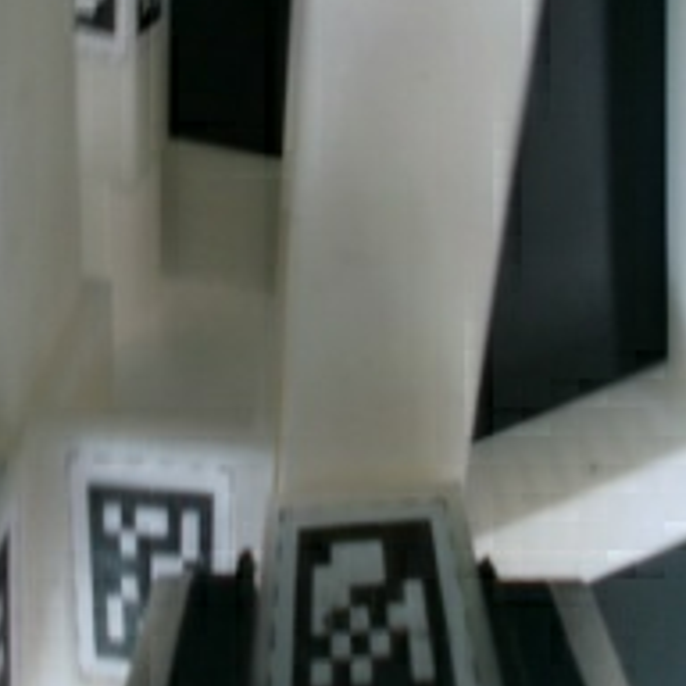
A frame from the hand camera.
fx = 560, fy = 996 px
**Has the spot at pixel (541, 301) got more than 30 centimeters of space between it and the camera?**
No

**quick q: the spot at pixel (648, 248) under 40 centimeters from the cam?**
Yes

**Tell me if the spot at pixel (634, 280) is beyond 40 centimeters from the camera.**
No

**What's the depth of the spot at pixel (116, 19) in this frame in cm?**
Roughly 14.3 centimeters

**Tell me the distance between the camera and the spot at pixel (655, 141). Use cm.**
Roughly 18.8 centimeters

